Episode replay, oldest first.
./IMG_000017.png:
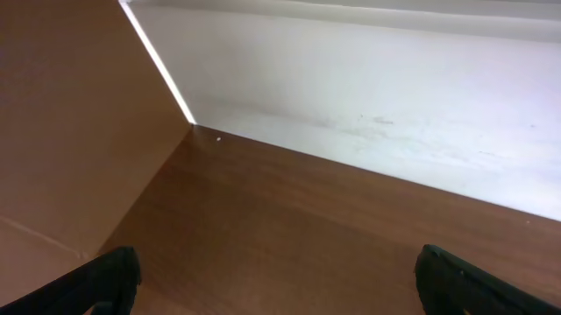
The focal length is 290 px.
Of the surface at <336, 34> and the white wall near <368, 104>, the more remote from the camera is the white wall near <368, 104>.
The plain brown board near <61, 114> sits 52.0 centimeters from the camera.
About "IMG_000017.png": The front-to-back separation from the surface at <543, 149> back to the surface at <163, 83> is 27.5 centimeters.
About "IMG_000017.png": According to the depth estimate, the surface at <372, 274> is 54.5 centimeters from the camera.
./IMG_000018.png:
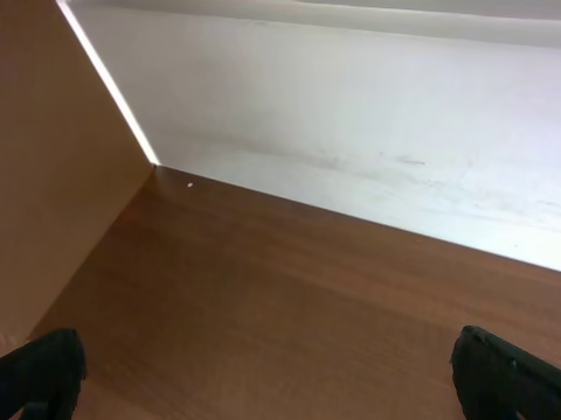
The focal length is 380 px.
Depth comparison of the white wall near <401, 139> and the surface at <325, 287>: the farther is the surface at <325, 287>.
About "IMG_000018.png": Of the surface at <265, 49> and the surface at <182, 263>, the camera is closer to the surface at <265, 49>.
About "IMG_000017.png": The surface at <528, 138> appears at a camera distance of 45.0 centimeters.
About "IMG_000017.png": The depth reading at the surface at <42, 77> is 48.3 centimeters.
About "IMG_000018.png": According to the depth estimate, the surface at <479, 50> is 39.4 centimeters from the camera.
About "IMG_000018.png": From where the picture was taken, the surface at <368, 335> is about 57.7 centimeters away.
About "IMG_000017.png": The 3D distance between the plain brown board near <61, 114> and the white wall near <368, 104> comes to 57.1 centimeters.
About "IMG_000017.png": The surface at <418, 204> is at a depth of 61.7 centimeters.
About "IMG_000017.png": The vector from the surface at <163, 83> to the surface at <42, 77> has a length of 27.4 centimeters.
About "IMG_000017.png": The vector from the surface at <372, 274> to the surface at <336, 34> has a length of 43.9 centimeters.
